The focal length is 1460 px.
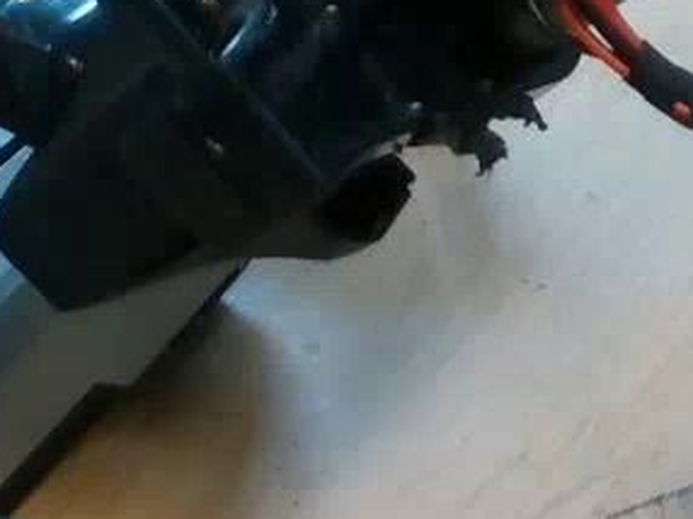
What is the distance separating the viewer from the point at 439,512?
1.238 feet

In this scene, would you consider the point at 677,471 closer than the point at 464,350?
Yes

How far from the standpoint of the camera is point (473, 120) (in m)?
0.226

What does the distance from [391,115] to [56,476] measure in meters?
0.212

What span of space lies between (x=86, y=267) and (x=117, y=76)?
0.041m

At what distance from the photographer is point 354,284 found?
445mm

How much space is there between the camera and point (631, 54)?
0.633ft

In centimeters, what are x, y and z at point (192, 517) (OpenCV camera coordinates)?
(-3.9, 6.6, 37.5)

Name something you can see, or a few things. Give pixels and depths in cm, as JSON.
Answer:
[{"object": "wooden table", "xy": [602, 403], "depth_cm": 40.8}]

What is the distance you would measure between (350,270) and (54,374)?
0.118m

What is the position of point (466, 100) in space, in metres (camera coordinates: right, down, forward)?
(0.018, -0.024, 0.222)

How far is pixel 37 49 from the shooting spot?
0.825ft

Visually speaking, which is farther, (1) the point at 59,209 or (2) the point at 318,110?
(1) the point at 59,209

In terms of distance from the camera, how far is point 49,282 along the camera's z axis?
0.869 ft

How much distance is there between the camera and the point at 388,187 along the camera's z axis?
24.7 cm

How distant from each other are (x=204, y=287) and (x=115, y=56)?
181 mm

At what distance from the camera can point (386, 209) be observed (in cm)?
25.1

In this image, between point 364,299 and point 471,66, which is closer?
point 471,66
